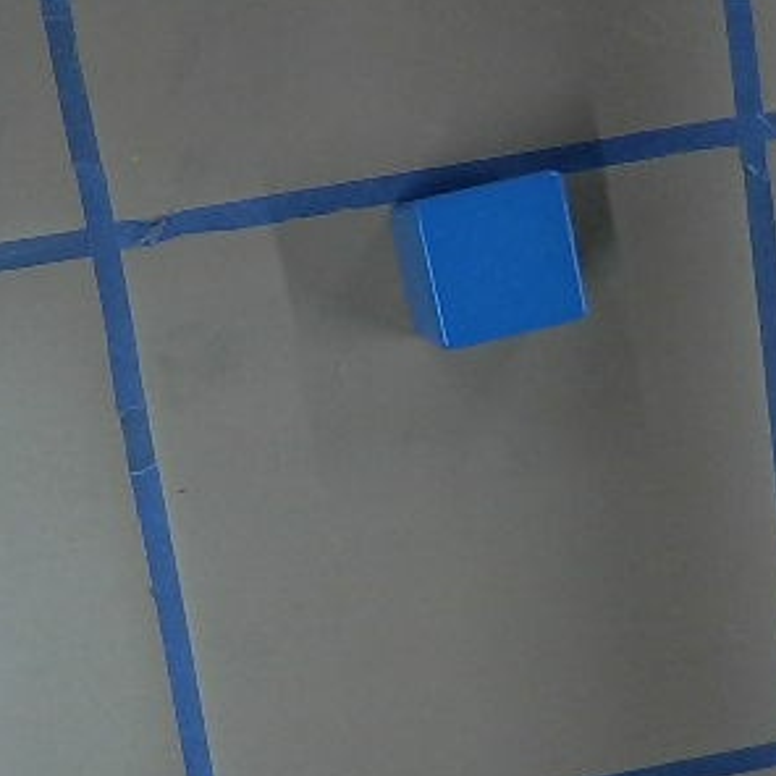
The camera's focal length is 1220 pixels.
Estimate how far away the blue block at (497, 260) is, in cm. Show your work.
Actual size ≈ 5.8 cm
Edge pixels: (405, 281), (574, 244)
Apparent size = sqrt((574 - 405)^2 + (281 - 244)^2) = 173 px
Depth = focal length * actual size / apparent size = 1220 * 5.8 / 173 = 40.9 cm
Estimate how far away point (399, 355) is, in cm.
44.6
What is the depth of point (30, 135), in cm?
42.6
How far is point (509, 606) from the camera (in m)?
0.46
